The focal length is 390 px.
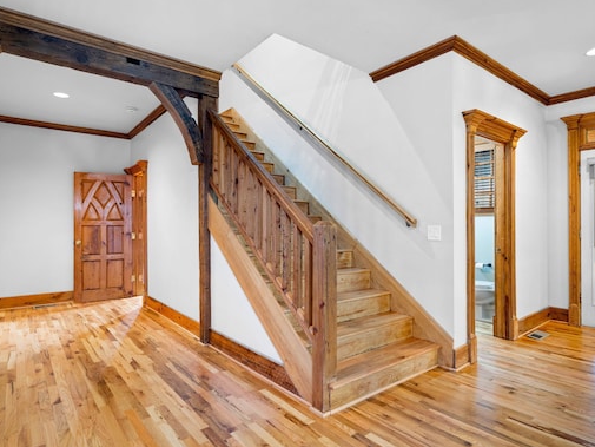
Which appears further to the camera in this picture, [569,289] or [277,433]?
[569,289]

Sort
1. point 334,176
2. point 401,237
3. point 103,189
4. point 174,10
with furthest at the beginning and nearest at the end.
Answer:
point 103,189 > point 334,176 > point 401,237 > point 174,10

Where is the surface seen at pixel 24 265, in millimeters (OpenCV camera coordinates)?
(-4070, 635, 5904)

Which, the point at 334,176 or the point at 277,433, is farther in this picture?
the point at 334,176

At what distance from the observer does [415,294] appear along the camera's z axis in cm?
338

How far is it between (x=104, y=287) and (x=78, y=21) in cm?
447

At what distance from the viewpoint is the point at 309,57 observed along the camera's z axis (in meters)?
4.59

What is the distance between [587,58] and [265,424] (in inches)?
160

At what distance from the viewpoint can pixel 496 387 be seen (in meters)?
2.75

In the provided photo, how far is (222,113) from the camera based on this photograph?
5.95 m

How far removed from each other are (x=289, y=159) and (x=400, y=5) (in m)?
2.48

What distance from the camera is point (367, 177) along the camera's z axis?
3.74 meters

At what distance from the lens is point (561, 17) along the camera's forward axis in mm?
2725

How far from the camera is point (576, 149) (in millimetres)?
4324

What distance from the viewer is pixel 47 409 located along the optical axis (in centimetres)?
257

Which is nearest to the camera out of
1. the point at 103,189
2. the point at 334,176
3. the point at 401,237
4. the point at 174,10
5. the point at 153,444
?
the point at 153,444

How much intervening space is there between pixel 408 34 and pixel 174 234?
344 centimetres

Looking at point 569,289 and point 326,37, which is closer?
point 326,37

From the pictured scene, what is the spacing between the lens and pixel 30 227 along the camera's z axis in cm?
597

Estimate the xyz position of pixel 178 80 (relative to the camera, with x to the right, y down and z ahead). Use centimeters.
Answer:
(-112, -135, 372)

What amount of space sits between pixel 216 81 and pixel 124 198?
11.3 feet

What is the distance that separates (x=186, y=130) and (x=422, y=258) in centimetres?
253

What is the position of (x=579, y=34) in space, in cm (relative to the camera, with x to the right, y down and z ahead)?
(223, -149, 298)
